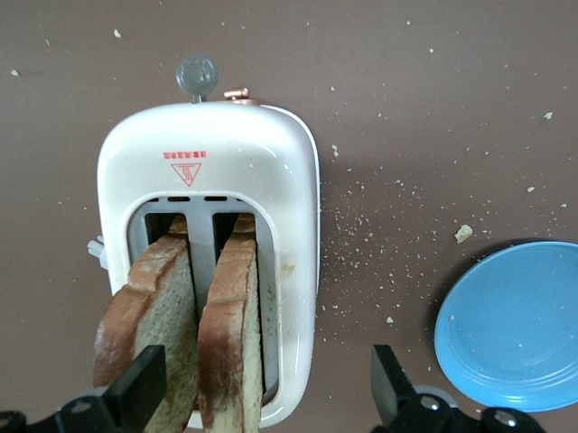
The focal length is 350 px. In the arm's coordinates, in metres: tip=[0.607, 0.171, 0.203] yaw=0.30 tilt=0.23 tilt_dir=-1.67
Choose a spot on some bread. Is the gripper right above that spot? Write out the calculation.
Bread: at (229, 334)
Where the gripper would land: (281, 300)
Offset right in the picture ≈ -0.015 m
Offset up in the picture ≈ 0.017 m (measured in the arm's xy plane; from this camera angle, the point appears below the landing spot)
Picture right, in the arm's axes = (cos(yaw), sin(yaw)) = (cos(0.30), sin(0.30)) = (0.955, 0.296)
Picture up, in the arm's axes = (-sin(yaw), cos(yaw)) = (-0.296, 0.955)
Move = offset right * picture right + offset up * picture up = -0.015 * (0.955, 0.296) + 0.017 * (-0.296, 0.955) = (-0.019, 0.012) m
Target = tip + move = (0.607, 0.171) + (-0.019, 0.012) = (0.588, 0.183) m
Length of the move = sqrt((-0.019)^2 + 0.012^2) = 0.022 m
Lined up (within 0.02 m)? 0.022 >= 0.02, so no
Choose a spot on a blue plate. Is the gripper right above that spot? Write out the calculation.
Blue plate: at (507, 327)
Where the gripper would land: (281, 300)
Offset right in the picture ≈ 0.223 m
Offset up in the picture ≈ -0.116 m
Picture right, in the arm's axes = (cos(yaw), sin(yaw)) = (cos(0.30), sin(0.30)) = (0.955, 0.296)
Picture up, in the arm's axes = (-sin(yaw), cos(yaw)) = (-0.296, 0.955)
Move = offset right * picture right + offset up * picture up = 0.223 * (0.955, 0.296) + (-0.116) * (-0.296, 0.955) = (0.247, -0.045) m
Target = tip + move = (0.607, 0.171) + (0.247, -0.045) = (0.854, 0.126) m
Length of the move = sqrt(0.247^2 + (-0.045)^2) = 0.251 m
Lined up (within 0.02 m)? 0.251 >= 0.02, so no
